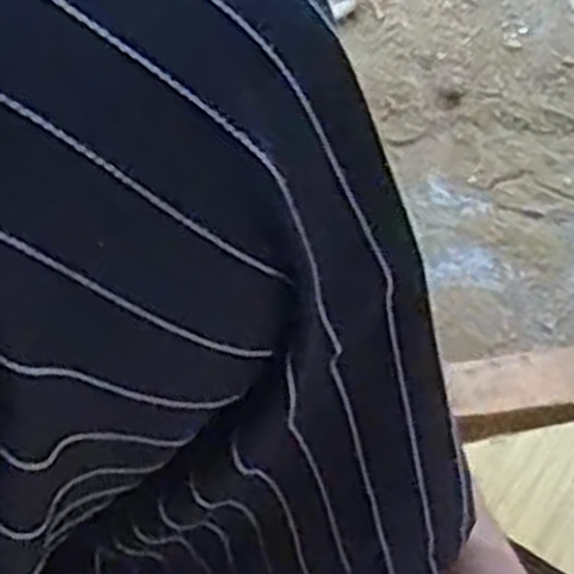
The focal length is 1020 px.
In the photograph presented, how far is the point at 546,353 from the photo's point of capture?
0.57m

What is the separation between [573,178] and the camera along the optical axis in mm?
622

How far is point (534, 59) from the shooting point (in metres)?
0.68

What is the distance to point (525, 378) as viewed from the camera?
1.828 feet

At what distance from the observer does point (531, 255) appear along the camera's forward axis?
23.77 inches

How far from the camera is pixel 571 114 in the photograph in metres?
0.65

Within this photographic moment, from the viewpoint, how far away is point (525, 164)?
0.63m
